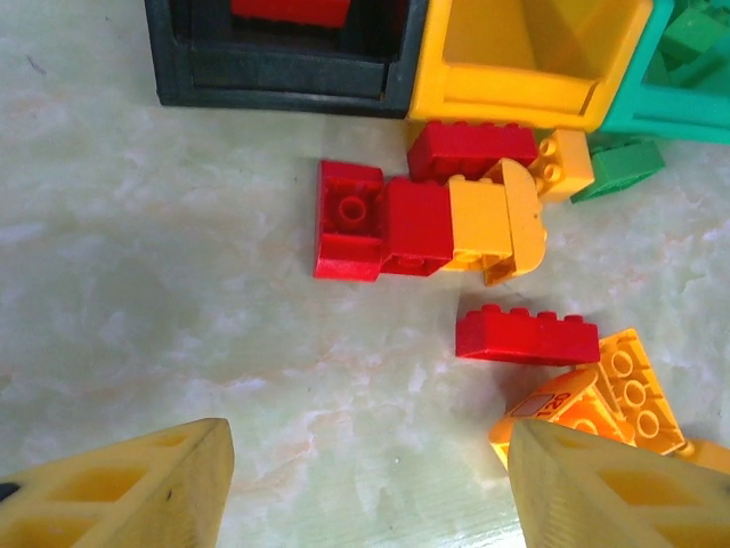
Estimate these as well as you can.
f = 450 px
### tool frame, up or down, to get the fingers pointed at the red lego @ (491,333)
Down.

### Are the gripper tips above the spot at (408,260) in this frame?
No.

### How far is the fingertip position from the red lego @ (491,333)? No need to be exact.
127 millimeters.

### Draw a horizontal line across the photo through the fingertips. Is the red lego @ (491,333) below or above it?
Above.

